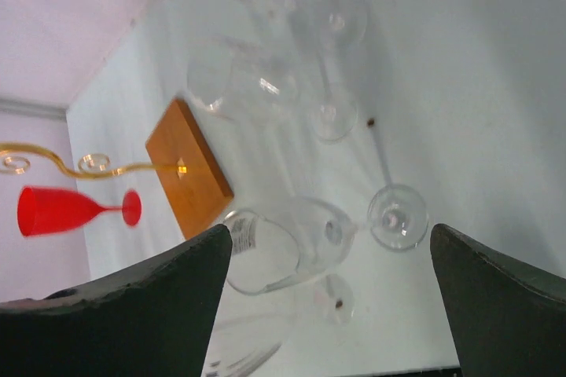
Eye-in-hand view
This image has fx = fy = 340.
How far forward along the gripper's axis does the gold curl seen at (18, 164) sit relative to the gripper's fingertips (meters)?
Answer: 0.185 m
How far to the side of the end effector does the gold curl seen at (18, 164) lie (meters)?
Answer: 0.358 m left
